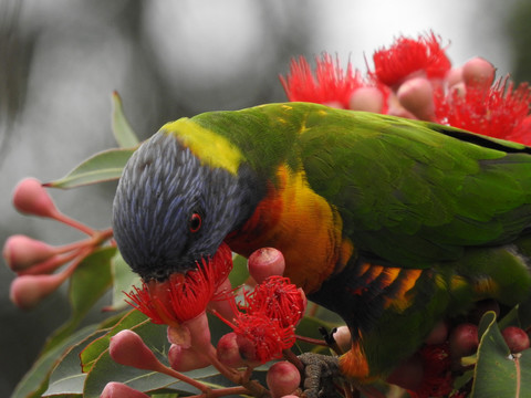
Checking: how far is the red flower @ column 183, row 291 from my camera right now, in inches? 11.6 inches.
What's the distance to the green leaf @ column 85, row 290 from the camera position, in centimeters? 39.4 centimeters.
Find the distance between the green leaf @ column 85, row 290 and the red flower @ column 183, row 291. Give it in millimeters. 110 millimeters.
